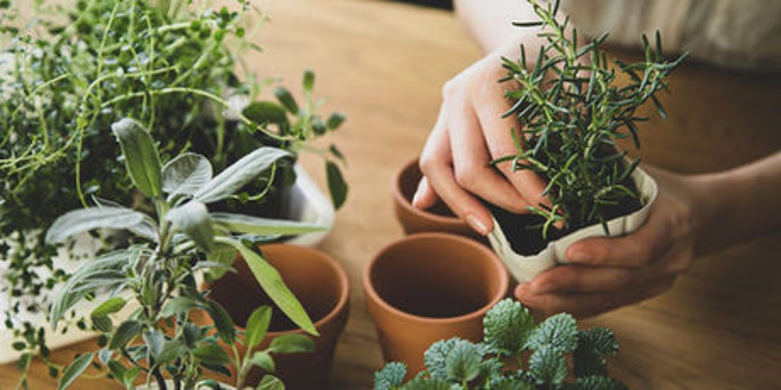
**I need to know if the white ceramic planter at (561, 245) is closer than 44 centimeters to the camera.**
nope

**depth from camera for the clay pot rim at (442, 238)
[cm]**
77.3 centimeters

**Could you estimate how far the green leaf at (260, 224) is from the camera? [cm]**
56.8 centimeters

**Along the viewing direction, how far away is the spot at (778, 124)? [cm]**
99.8 centimeters

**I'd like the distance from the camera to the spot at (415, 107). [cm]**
101.5 centimeters

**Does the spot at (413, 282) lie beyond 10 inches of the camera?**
yep

